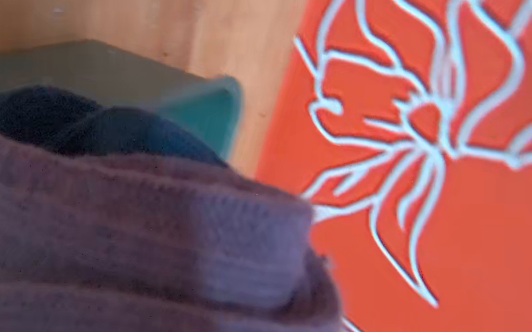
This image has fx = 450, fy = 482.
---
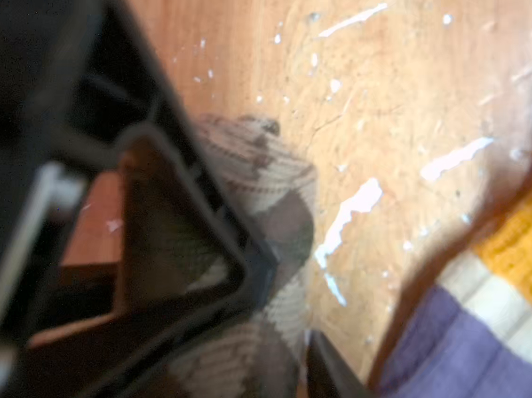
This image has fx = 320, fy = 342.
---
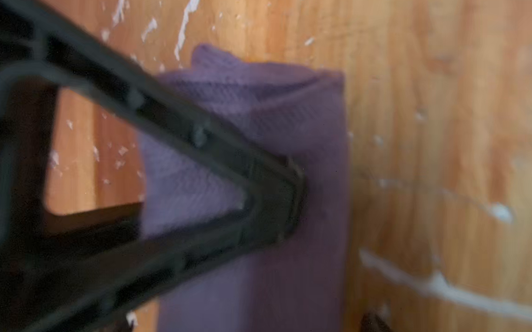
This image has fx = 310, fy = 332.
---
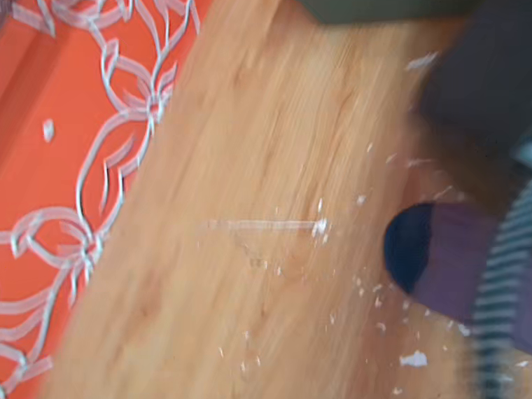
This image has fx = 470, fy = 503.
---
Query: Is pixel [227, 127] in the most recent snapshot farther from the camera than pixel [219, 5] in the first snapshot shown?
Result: Yes
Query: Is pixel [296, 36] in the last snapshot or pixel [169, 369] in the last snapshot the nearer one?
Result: Pixel [169, 369] in the last snapshot
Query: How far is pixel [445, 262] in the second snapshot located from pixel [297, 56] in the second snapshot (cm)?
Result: About 7.6 centimetres
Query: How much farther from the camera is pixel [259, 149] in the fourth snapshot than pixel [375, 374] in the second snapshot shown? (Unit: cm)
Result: 43.0 centimetres
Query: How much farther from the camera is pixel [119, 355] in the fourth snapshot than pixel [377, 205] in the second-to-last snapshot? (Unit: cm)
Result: 45.7 centimetres
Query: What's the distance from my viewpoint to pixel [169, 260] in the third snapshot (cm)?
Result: About 7.2 centimetres
